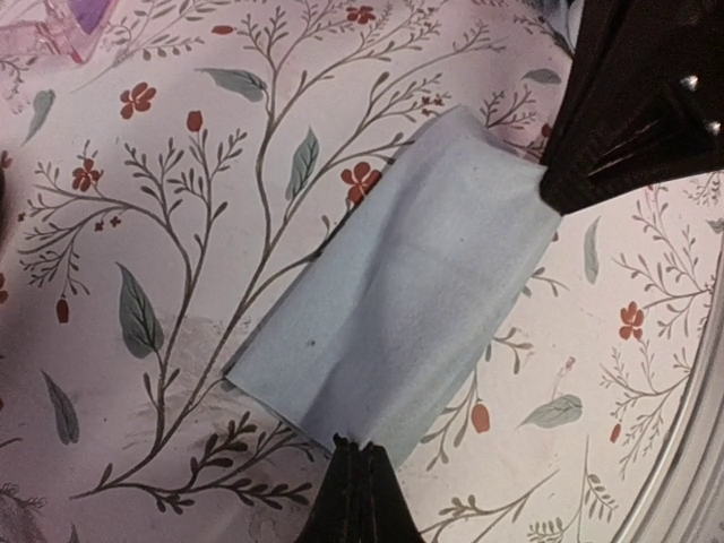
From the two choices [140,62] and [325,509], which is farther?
[140,62]

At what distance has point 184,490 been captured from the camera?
0.10 m

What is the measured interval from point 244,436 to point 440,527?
7.4 cm

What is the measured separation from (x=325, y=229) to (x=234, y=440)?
0.243ft

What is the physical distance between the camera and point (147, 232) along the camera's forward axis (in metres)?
0.12

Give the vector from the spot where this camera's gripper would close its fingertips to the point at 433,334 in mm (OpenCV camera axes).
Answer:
(22, -32, 18)

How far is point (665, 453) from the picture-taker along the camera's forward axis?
0.428 feet

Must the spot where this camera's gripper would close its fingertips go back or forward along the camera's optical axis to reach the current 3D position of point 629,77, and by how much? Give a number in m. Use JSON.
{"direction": "back", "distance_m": 0.017}

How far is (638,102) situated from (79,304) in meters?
0.18

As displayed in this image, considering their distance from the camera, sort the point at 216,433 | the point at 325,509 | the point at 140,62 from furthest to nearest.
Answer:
1. the point at 140,62
2. the point at 216,433
3. the point at 325,509

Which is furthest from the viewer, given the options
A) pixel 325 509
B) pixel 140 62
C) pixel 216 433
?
pixel 140 62

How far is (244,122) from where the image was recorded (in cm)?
13.0

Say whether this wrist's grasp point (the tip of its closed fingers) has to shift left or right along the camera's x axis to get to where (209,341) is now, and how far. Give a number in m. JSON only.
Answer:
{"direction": "left", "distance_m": 0.047}

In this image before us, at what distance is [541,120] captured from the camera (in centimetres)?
15.5

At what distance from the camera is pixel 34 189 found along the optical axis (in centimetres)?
11.1

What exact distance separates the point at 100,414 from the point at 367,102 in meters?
0.15

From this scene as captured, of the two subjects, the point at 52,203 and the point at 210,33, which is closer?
the point at 52,203

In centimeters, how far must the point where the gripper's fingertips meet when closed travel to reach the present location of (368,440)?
0.8

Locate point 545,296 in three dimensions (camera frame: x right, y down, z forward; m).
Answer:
(0.071, 0.012, 0.135)

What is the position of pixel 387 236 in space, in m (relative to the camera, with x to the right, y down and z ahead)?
(0.009, -0.009, 0.123)

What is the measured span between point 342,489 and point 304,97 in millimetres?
129

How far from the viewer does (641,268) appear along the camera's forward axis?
14.8 cm

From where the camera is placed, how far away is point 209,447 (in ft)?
0.34

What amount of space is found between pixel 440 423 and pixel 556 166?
0.09 metres

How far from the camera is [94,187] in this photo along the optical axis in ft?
0.38

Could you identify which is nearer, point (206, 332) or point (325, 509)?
point (325, 509)

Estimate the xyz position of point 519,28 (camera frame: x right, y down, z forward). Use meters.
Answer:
(0.087, -0.128, 0.169)
